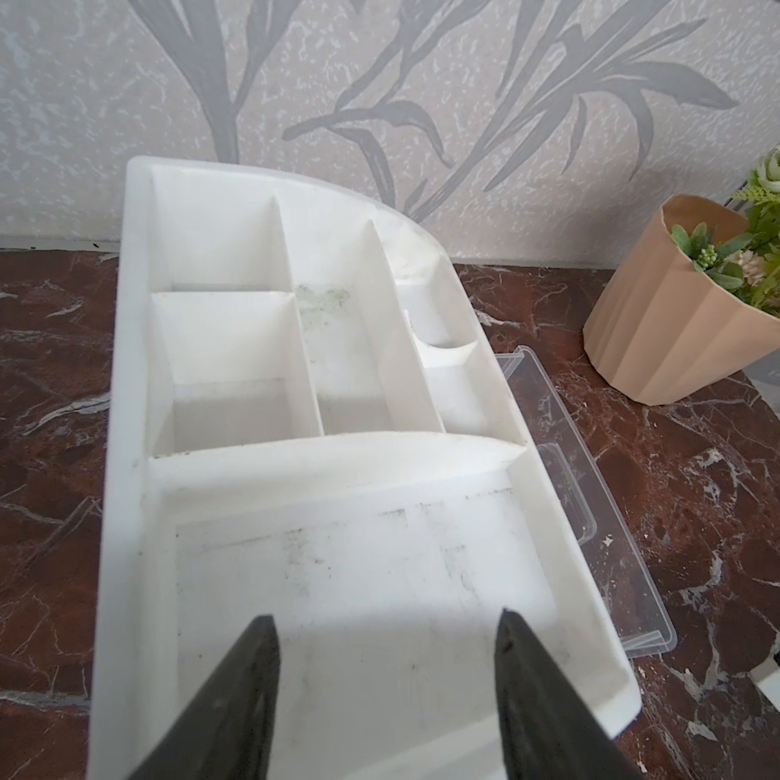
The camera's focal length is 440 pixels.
> if the hand moves 0.05m straight ahead, does it still fall short of the white organizer located at column 330, row 489
(Y/N)
Y
> From the jaws, how far left or right is the white organizer located at column 330, row 489? Answer in a sentence.
Measured sideways from the fingers, the position of the white organizer located at column 330, row 489 is 0.023m to the left.
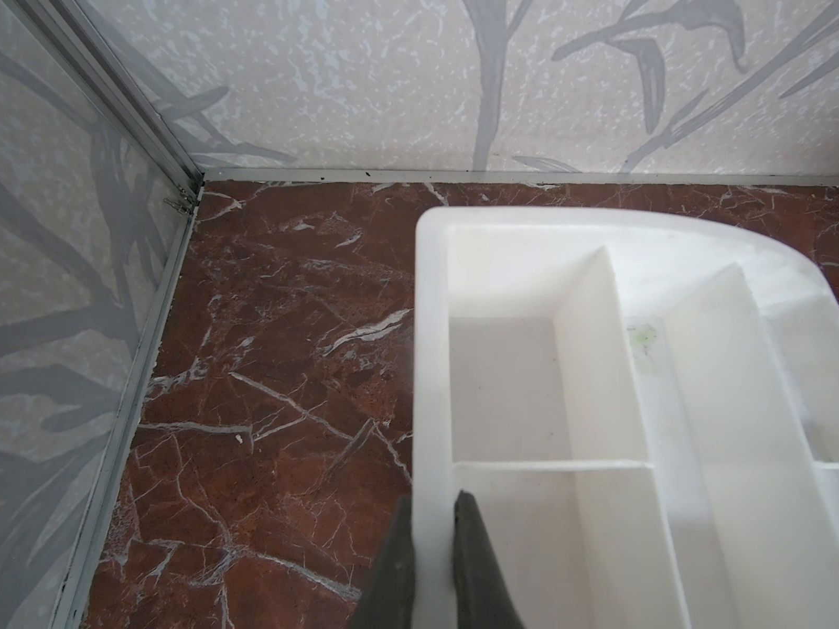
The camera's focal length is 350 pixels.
> From the jaws, how far left or right is the white plastic organiser located at column 794, row 527? Answer in a sentence.
Measured sideways from the fingers, the position of the white plastic organiser located at column 794, row 527 is 0.140m to the right.
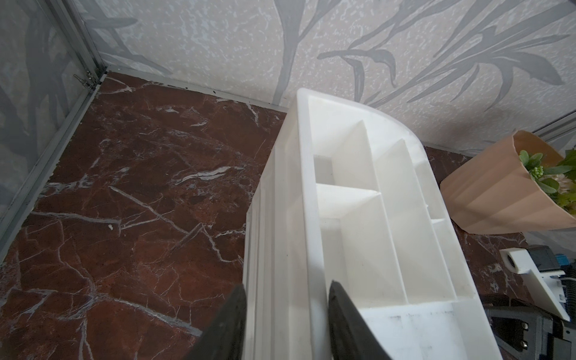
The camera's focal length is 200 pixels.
> From the jaws, how far left or right is the white organizer located at column 367, row 194? Answer in a sentence.
Measured sideways from the fingers, the position of the white organizer located at column 367, row 194 is 0.058m to the right.
